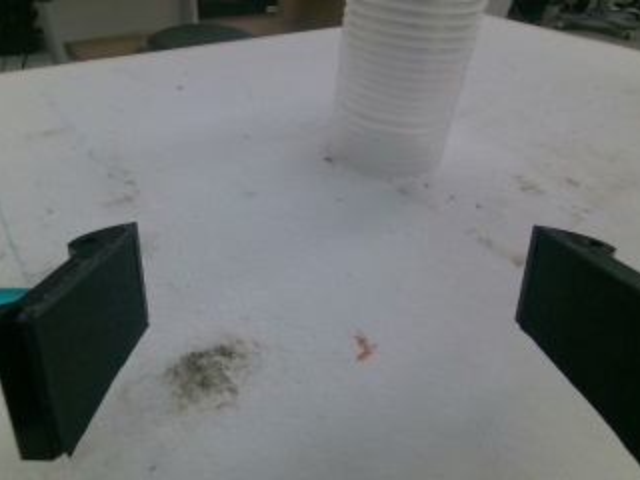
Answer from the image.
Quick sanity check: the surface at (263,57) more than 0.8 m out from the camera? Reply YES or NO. NO.
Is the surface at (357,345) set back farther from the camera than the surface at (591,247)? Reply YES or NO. YES.
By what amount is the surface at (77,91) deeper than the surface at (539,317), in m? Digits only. 0.211
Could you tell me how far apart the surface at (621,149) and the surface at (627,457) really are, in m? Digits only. 0.251
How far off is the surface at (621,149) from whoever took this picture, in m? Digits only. 0.316
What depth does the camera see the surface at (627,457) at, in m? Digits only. 0.136
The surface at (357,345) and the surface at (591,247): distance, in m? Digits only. 0.086
